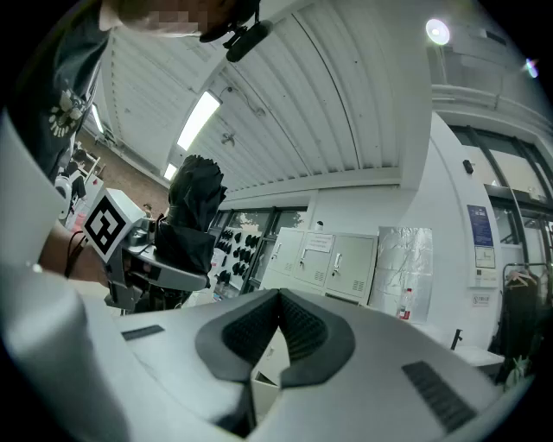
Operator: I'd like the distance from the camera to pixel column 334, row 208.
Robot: 165.3cm
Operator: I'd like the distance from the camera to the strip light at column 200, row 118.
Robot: 112.4cm
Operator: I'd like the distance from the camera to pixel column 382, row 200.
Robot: 131.0cm
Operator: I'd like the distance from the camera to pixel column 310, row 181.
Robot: 199.0cm
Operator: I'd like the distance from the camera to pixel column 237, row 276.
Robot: 264.6cm
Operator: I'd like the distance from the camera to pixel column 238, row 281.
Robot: 255.6cm
